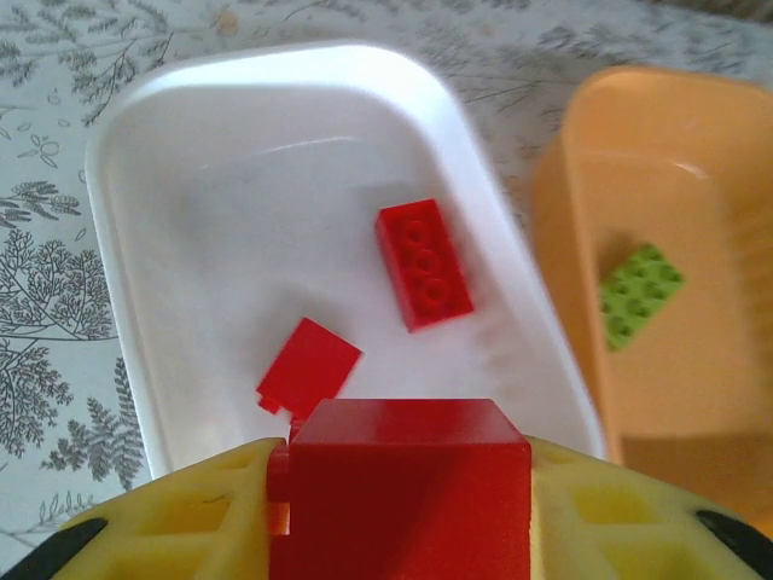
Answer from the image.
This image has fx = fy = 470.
### With the white container at (243, 172) as the goal, is the required motion of the red lego at (417, 248) to the left or to the right in the image?
left

### Can you tell me if the red lego at (417, 248) is narrow enough for a gripper that opens to 2 cm? Write 1 for yes and 0 for no.
0

